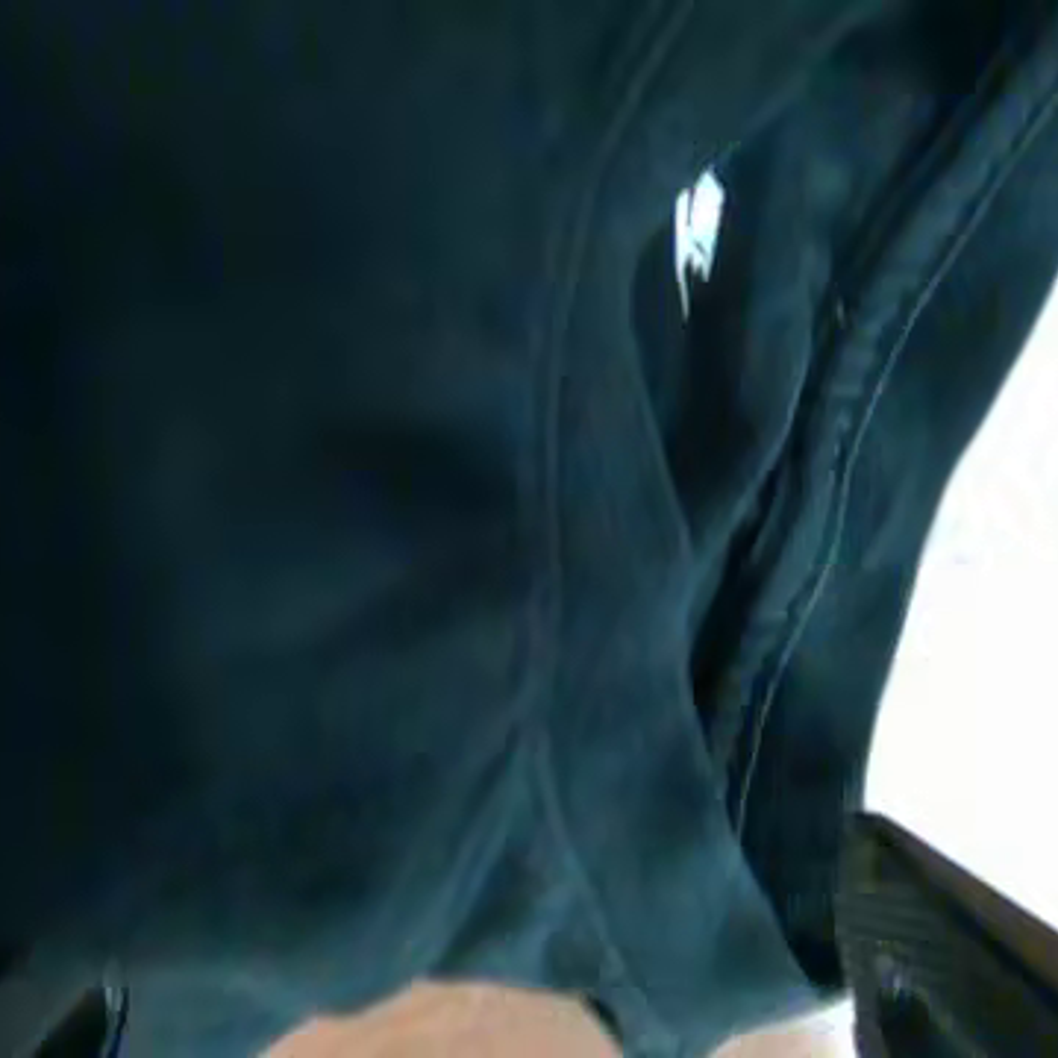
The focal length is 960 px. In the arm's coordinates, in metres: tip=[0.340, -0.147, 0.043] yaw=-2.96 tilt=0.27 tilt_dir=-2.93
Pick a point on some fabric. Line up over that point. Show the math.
Fabric: pixel (233, 598)
Where the gripper would land: (426, 656)
Error right in the image ≈ -0.024 m
Error up in the image ≈ 0.012 m
Image right, in the arm's axes = (cos(yaw), sin(yaw)) = (cos(-2.96), sin(-2.96)) = (-0.984, -0.181)
Image up, in the arm's axes = (-sin(yaw), cos(yaw)) = (0.181, -0.984)
Move = error right × image right + error up × image up = -0.024 × (-0.984, -0.181) + 0.012 × (0.181, -0.984) = (0.026, -0.007) m
New position = tip + move = (0.340, -0.147) + (0.026, -0.007) = (0.366, -0.154) m
Length of the move = √(0.026² + (-0.007)²) = 0.027 m
Lined up already (within 0.02 m)? 0.027 ≥ 0.02, so no
